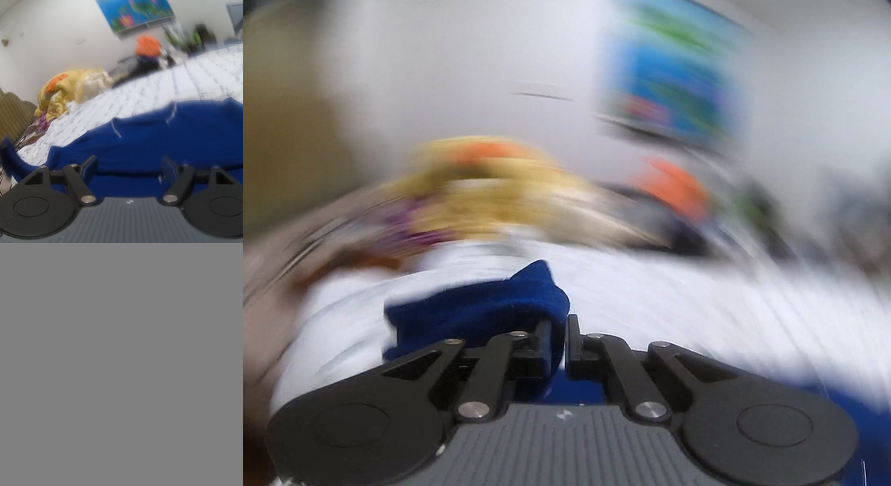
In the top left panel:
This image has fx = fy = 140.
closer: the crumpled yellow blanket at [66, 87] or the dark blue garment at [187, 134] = dark blue garment
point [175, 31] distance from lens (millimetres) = 1869
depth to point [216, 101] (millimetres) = 249
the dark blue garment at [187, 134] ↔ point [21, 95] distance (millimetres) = 2408
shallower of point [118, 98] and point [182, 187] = point [182, 187]
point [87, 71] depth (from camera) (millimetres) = 959
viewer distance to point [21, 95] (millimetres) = 1825
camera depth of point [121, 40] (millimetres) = 1996
